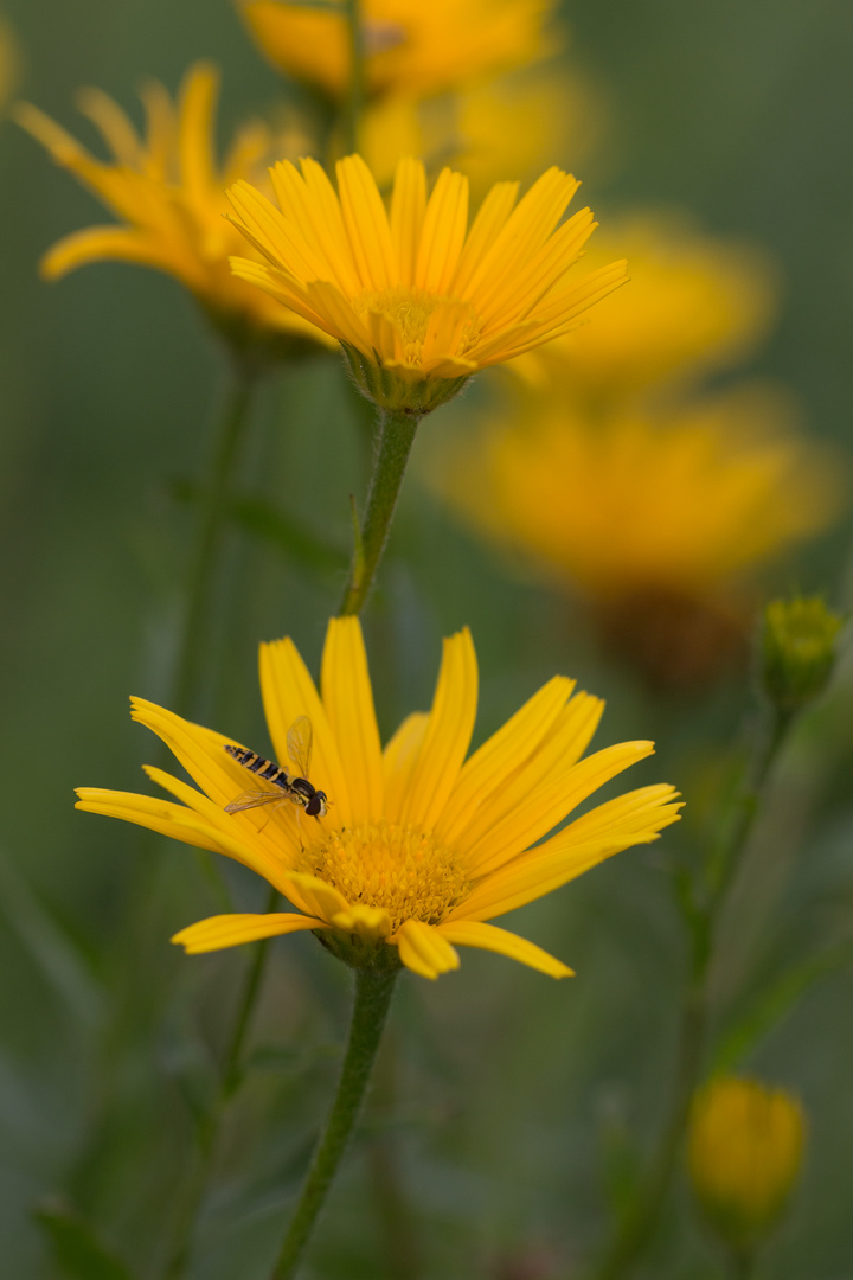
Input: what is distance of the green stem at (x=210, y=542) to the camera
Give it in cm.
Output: 20cm
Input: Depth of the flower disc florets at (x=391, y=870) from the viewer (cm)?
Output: 16cm
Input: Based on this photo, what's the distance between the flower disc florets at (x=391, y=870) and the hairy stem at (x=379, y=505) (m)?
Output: 0.03m
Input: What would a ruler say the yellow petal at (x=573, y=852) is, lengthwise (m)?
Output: 0.02m
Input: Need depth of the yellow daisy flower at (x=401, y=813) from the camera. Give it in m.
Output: 0.16m
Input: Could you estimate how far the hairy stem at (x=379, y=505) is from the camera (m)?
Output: 0.16m
